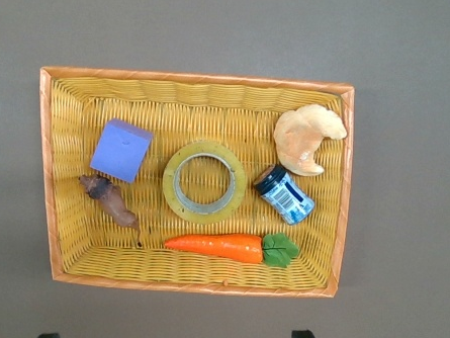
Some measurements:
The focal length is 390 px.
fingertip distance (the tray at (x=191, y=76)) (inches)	15
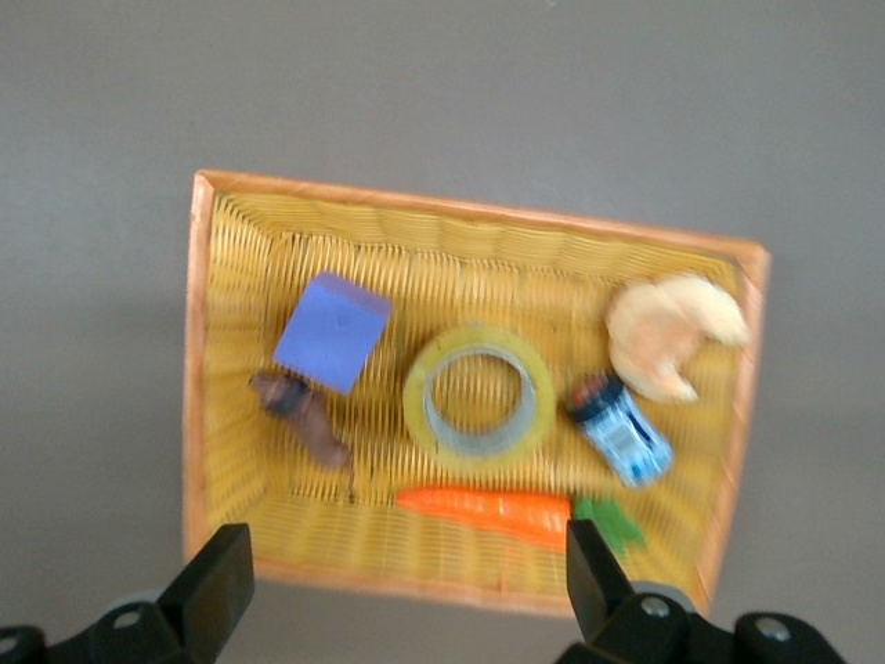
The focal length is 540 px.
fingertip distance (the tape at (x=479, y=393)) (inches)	11
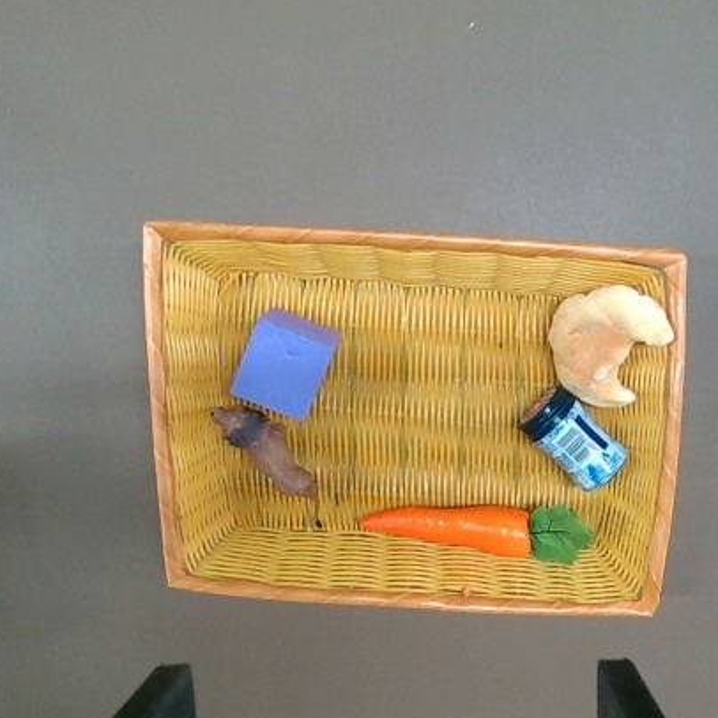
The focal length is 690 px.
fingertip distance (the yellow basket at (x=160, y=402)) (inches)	16
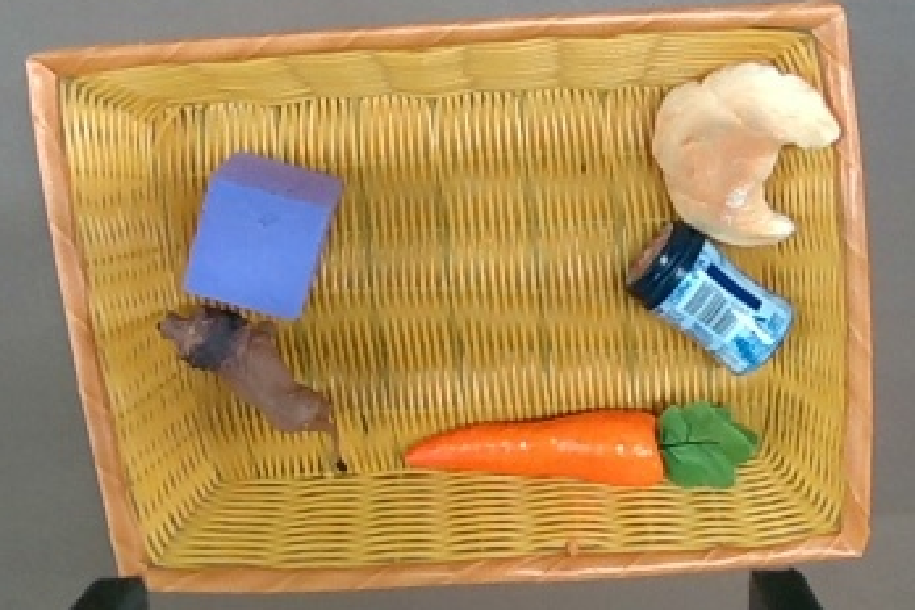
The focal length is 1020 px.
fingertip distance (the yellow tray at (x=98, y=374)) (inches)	16
